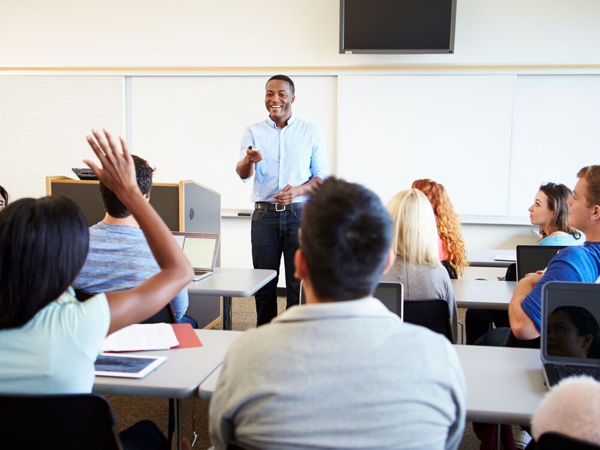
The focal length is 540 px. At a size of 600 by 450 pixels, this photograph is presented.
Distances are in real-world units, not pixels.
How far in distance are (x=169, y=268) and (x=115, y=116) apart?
446 cm

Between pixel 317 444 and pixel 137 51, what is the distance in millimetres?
5116

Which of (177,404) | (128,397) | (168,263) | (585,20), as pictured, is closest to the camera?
(168,263)

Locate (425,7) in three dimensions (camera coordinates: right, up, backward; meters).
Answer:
(1.09, 1.90, -4.65)

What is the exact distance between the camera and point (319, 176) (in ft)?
11.9

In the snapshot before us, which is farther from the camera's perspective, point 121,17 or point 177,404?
point 121,17

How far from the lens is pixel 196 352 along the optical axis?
1.63 metres

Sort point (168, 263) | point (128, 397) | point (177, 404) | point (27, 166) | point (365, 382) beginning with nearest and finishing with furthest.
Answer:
point (365, 382), point (168, 263), point (177, 404), point (128, 397), point (27, 166)

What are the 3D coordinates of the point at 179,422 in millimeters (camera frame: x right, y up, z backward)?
(-363, -596, -1622)

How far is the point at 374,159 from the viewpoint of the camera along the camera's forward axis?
5.02 m

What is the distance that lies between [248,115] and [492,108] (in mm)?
2253

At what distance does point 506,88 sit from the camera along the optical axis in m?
4.74

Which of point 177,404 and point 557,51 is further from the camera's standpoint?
point 557,51

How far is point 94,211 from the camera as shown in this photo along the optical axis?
329cm

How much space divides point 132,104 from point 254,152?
2.78 metres

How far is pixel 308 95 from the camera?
199 inches

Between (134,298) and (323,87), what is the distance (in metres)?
4.09

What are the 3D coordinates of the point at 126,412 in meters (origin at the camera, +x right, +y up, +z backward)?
(-0.89, -0.96, -2.77)

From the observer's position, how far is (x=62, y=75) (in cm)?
537

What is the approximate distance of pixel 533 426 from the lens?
1.01m

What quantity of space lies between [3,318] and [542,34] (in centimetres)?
488

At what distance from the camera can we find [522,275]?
8.59ft
